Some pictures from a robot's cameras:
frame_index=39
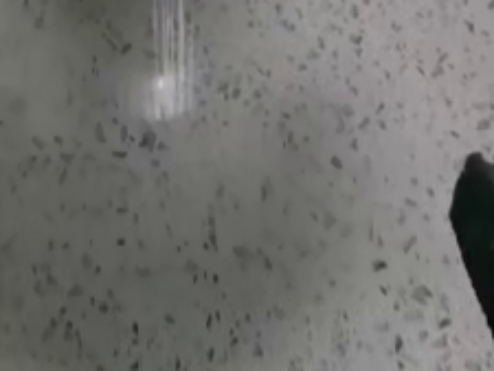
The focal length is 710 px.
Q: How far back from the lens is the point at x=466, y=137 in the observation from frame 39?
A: 21.8 cm
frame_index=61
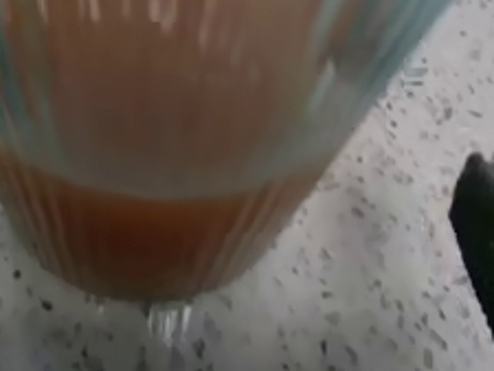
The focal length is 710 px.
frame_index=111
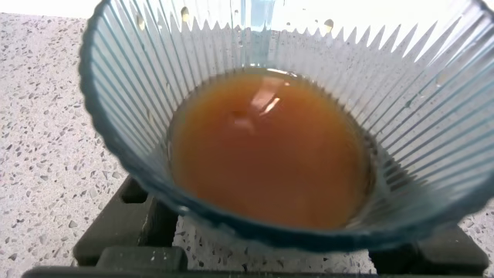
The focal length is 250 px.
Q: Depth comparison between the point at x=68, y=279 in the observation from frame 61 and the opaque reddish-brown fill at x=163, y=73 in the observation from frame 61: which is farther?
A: the point at x=68, y=279 in the observation from frame 61
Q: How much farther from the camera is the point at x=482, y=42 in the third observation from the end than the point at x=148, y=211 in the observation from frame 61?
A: 12.1 cm
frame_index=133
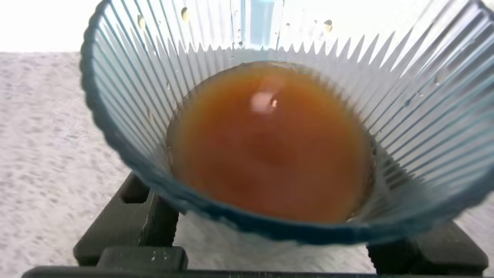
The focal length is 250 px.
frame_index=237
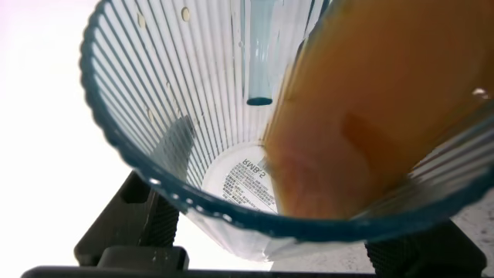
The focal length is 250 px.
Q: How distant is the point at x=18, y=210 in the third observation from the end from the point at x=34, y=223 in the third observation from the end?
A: 1.3 cm
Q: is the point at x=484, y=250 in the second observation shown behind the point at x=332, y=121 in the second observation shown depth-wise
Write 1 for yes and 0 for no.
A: 1
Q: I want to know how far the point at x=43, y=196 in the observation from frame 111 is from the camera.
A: 13.9 cm
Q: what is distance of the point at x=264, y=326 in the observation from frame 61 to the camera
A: 15.7 cm
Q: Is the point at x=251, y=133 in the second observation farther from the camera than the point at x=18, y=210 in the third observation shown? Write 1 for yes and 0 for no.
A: 0
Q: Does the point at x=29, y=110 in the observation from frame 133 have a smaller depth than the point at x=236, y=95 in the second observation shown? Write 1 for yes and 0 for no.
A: 0
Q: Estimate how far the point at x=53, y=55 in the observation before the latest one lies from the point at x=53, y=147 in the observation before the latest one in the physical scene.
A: 11.0 cm
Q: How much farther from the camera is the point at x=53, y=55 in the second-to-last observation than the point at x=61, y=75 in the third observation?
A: 6.2 cm
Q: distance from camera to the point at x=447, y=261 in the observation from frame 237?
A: 6.5 cm
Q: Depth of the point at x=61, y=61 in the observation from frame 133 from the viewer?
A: 24.6 cm
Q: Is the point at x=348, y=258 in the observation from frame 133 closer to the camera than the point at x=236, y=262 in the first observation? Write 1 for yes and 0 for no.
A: 1
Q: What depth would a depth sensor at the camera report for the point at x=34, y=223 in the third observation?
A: 13.2 cm
